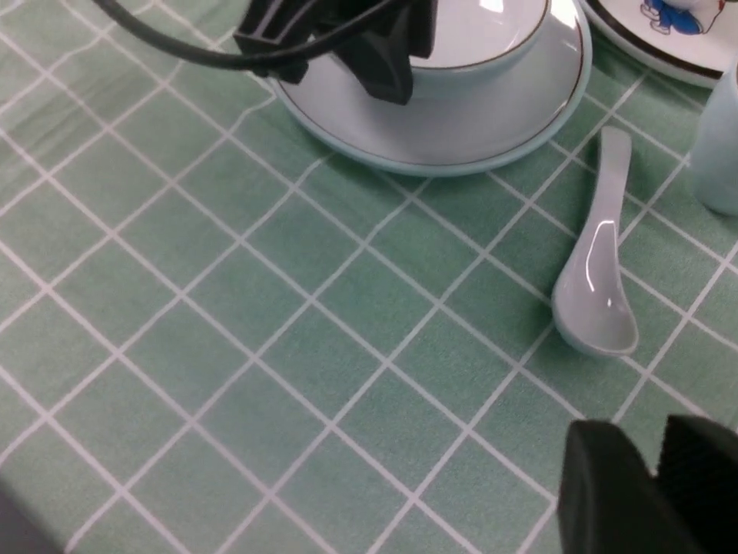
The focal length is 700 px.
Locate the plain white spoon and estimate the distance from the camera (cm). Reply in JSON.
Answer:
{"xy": [596, 278], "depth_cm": 34.3}

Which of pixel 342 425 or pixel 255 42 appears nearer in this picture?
pixel 255 42

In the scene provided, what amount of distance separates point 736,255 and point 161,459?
30.1cm

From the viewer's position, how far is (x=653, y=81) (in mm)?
405

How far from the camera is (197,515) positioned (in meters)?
0.296

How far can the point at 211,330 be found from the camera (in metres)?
0.330

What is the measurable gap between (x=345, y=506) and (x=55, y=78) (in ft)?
0.898

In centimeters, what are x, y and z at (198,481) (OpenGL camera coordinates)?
(-7.3, -8.8, -30.2)

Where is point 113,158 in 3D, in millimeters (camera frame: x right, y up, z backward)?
(-132, 61, -366)

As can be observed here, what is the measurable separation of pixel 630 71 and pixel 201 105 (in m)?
0.246

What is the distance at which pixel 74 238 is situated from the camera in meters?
0.347

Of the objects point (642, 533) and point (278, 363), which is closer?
point (642, 533)

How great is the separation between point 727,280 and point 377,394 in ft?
0.622

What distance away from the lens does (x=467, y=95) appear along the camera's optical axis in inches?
14.64

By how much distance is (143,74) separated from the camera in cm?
38.8

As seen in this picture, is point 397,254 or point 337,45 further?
point 397,254

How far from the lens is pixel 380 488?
304 mm

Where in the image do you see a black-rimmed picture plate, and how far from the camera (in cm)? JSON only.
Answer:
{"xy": [689, 46], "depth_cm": 40.7}

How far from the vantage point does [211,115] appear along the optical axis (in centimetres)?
37.9
